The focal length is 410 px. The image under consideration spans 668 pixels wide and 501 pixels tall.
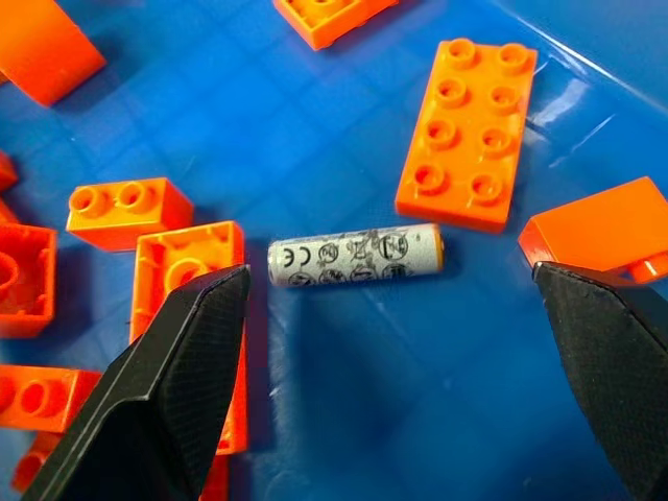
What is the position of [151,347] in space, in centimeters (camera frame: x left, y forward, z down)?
(2.8, 6.5, 1.5)

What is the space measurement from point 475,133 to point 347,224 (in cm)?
4.6

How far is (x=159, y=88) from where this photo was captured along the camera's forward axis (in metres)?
0.16

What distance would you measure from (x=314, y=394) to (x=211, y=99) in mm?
112

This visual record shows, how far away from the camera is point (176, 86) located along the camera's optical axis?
160 millimetres

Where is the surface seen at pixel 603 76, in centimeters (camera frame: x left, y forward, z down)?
(-8.5, 12.7, -5.4)

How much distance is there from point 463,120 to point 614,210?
46 millimetres

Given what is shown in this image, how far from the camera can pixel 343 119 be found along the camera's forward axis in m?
0.14

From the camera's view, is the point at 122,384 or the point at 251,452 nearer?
the point at 122,384

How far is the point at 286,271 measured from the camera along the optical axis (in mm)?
112

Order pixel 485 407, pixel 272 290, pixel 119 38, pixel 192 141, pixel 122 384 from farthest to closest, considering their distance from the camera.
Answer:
pixel 119 38 → pixel 192 141 → pixel 272 290 → pixel 485 407 → pixel 122 384

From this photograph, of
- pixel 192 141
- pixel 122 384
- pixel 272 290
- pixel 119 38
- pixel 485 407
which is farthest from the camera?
pixel 119 38

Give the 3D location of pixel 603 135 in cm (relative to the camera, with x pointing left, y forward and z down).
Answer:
(-8.0, 12.0, -3.4)

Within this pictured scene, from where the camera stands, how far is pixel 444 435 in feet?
0.32

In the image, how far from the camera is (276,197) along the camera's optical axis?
0.13m

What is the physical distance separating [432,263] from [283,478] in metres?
0.07

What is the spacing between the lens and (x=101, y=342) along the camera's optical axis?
124 millimetres

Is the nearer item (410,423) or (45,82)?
(410,423)

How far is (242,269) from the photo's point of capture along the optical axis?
0.10 m

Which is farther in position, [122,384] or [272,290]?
[272,290]

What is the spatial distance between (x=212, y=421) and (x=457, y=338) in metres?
0.06

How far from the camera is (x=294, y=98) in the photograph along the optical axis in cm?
14.7
